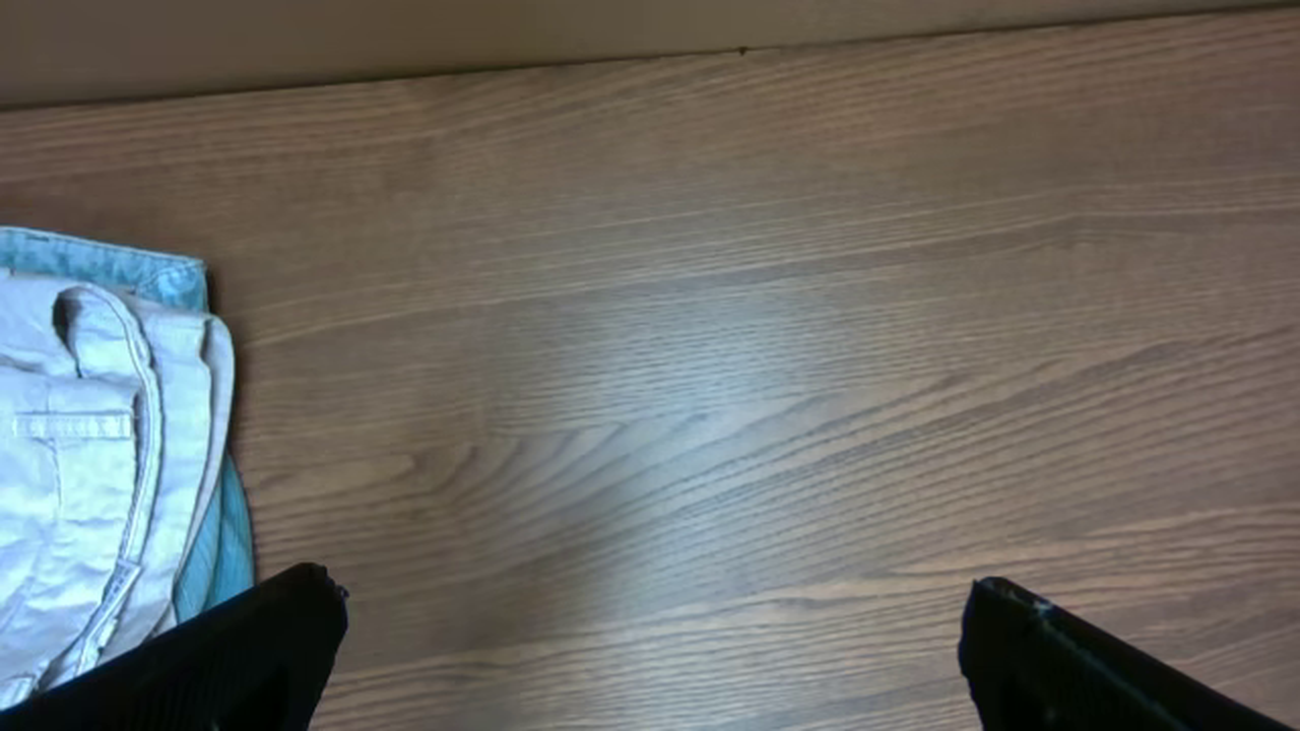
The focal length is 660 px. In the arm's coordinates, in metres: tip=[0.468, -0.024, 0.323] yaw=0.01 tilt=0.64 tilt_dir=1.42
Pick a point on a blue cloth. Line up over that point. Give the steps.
Blue cloth: pixel (165, 277)
Spot straight below the gripper: (587, 510)
Gap right in the picture ≈ -0.243 m
Gap up in the picture ≈ 0.128 m
Picture right, in the arm's axes = (cos(yaw), sin(yaw)) = (cos(0.01), sin(0.01)) = (1.000, 0.010)
Picture up, in the arm's axes = (-sin(yaw), cos(yaw)) = (-0.010, 1.000)
Move = gap right × picture right + gap up × picture up = -0.243 × (1.000, 0.010) + 0.128 × (-0.010, 1.000) = (-0.244, 0.126) m
Goal = tip + move = (0.468, -0.024) + (-0.244, 0.126) = (0.224, 0.102) m
Length of the move = √((-0.244)² + 0.126²) = 0.275 m
Lined up before moving (within 0.02 m)? 0.275 ≥ 0.02, so no
